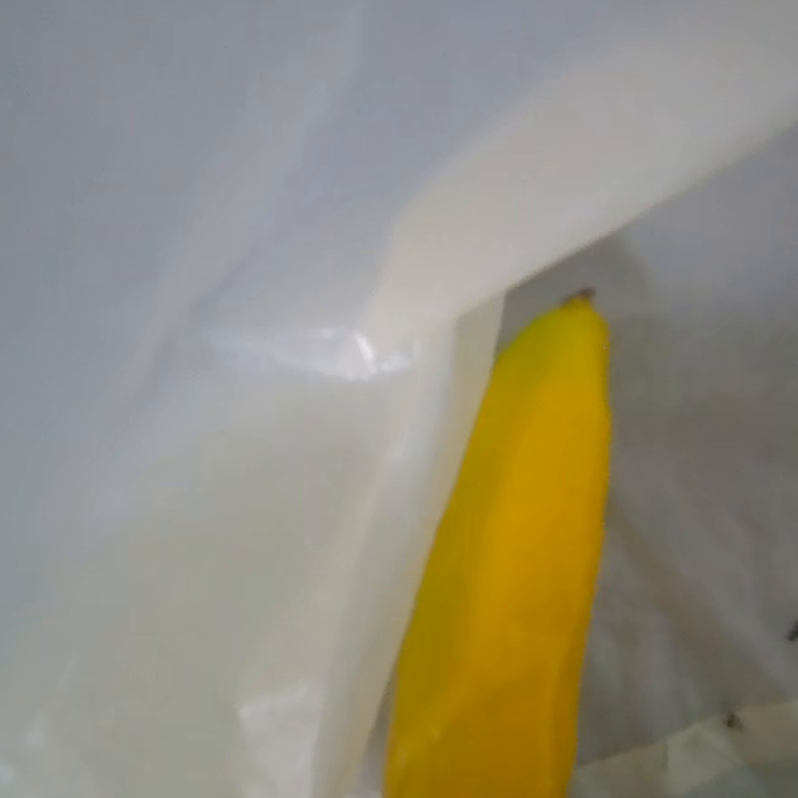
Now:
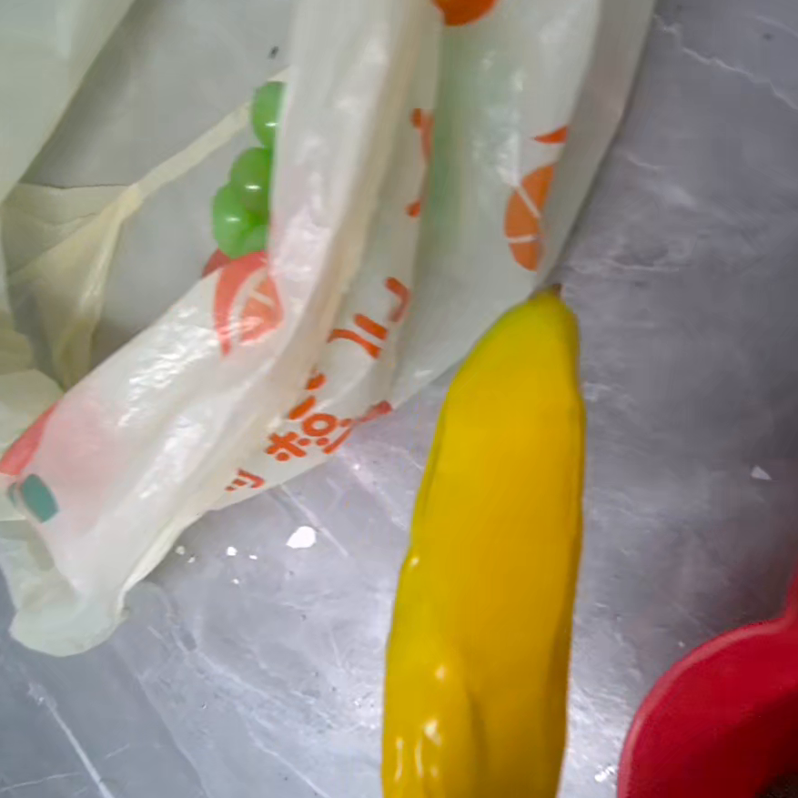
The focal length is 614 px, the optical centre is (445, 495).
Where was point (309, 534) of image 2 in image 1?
out of view
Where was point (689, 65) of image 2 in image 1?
out of view
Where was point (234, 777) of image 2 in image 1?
out of view
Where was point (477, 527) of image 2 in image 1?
moved
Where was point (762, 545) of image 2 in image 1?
out of view
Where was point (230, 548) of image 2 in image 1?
out of view
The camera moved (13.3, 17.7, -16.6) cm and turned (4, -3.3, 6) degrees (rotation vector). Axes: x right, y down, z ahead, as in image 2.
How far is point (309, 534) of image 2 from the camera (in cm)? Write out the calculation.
Match in image 1: out of view, so can't triangulate
Estimated depth ~ 25.7 cm
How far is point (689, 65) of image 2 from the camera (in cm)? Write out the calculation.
Match in image 1: out of view, so can't triangulate
Estimated depth ~ 20.4 cm
